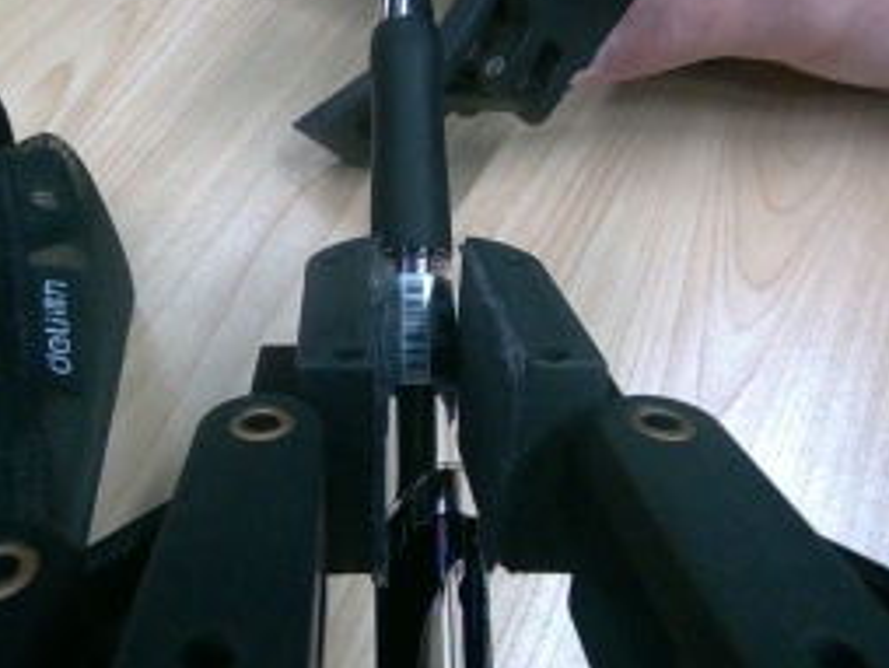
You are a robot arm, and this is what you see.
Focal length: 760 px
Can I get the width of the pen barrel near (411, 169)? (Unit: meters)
roughly 0.01 metres
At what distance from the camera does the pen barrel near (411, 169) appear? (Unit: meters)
roughly 0.11 metres
